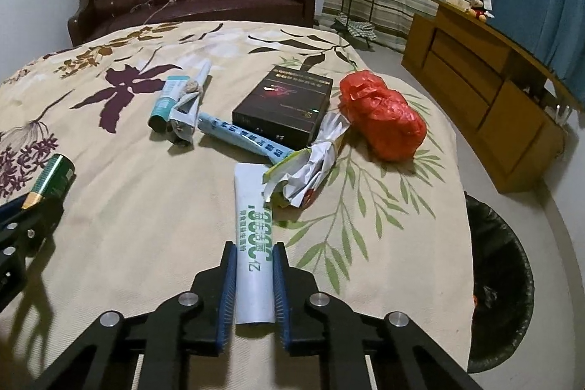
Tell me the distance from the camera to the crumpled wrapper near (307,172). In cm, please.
14.1
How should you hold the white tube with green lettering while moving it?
Grip it gently, without squeezing hard.
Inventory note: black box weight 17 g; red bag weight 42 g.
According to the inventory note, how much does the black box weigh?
The black box weighs 17 g.
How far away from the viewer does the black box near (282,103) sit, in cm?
17.5
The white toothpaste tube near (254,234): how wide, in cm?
1.7
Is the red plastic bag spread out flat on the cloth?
No, the red plastic bag is bunched up into a lump.
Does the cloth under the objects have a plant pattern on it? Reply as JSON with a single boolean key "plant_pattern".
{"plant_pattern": true}
